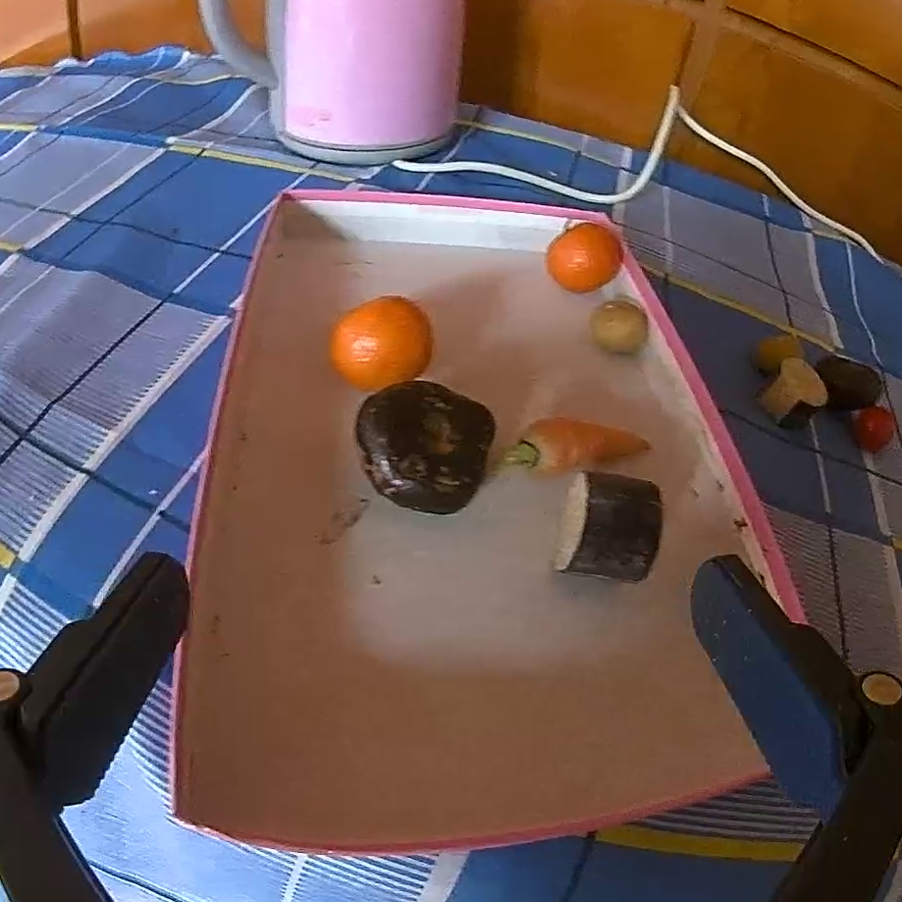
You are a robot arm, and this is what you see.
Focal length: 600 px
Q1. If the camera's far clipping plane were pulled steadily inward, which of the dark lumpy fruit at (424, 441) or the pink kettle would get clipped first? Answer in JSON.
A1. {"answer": "the pink kettle"}

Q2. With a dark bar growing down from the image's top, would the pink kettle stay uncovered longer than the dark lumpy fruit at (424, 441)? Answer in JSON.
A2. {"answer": "no"}

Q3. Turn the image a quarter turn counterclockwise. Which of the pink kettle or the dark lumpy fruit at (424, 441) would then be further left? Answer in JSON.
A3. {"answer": "the pink kettle"}

